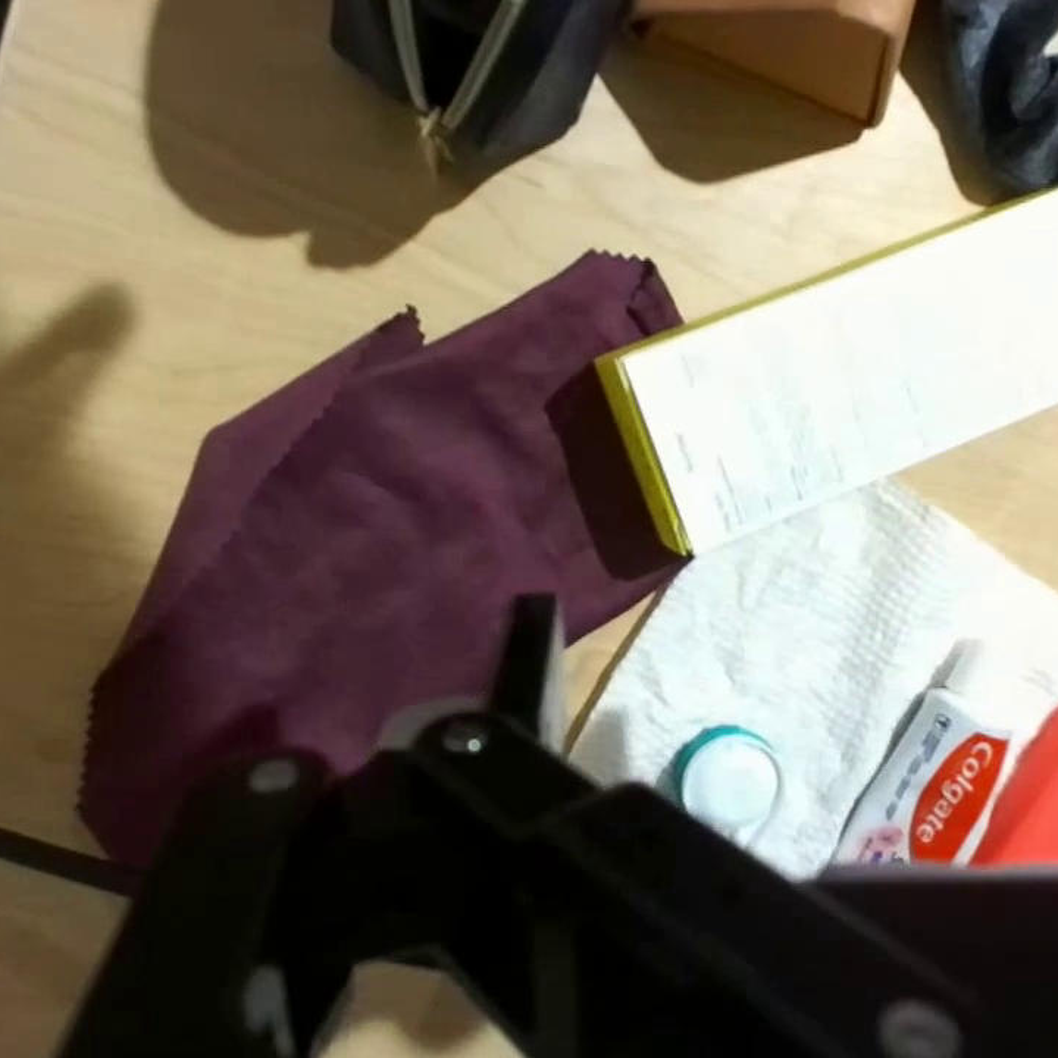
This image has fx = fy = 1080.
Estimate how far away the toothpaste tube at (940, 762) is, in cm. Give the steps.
Physical span ≈ 3.3 cm
Edges: (898, 739), (997, 794)
Span in pixels = √((997 − 898)² + (794 − 739)²) = 113 px
Depth = focal length × physical span ÷ span in pixels = 1080 × 3.3 ÷ 113 = 31.5 cm
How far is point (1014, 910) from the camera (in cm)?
9.3
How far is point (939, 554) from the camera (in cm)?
30.2
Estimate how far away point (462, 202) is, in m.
0.272
